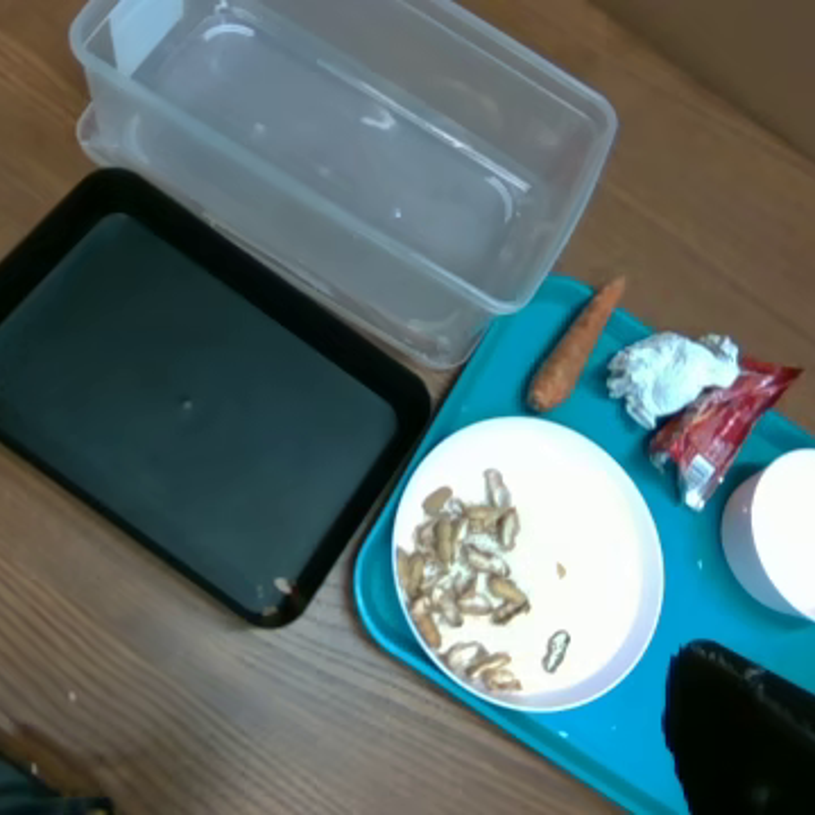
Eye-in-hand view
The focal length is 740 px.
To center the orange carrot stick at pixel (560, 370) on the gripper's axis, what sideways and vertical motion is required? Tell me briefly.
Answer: Go 16.6cm to the right and 12.6cm down.
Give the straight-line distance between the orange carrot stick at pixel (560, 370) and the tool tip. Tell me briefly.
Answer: 44.9cm, roughly.
